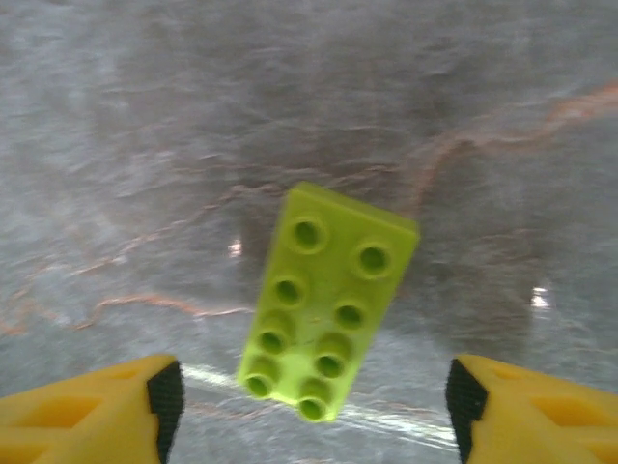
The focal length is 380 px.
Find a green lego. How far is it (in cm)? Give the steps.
Location: (342, 251)
Edges: (263, 282), (377, 327)
Span in pixels = √((377 - 263)² + (327 - 282)²) = 123 px
Actual span ≈ 3.1 cm
Distance from the camera = focal length · actual span / span in pixels = 380 · 3.1 / 123 = 9.6 cm
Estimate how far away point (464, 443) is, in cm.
8.4
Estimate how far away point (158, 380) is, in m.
0.08
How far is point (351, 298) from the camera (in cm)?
9.1
